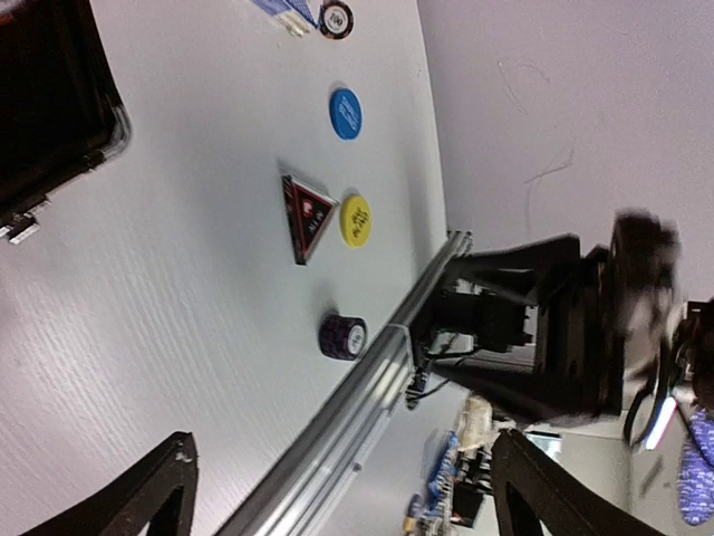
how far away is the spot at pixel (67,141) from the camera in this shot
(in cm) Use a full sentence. The spot at pixel (67,141) sits 11.4cm from the camera.
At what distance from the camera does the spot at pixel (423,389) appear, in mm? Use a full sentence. The z-distance from the camera to the spot at pixel (423,389) is 549mm.
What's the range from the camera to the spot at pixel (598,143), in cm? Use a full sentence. The z-distance from the camera to the spot at pixel (598,143) is 49.9cm.
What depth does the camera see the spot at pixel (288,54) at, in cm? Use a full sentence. The range from the camera to the spot at pixel (288,54) is 26.7cm.
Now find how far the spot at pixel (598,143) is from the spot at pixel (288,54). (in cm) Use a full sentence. As the crow flies, the spot at pixel (288,54) to the spot at pixel (598,143) is 50.9cm.
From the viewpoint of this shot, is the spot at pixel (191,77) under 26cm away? yes
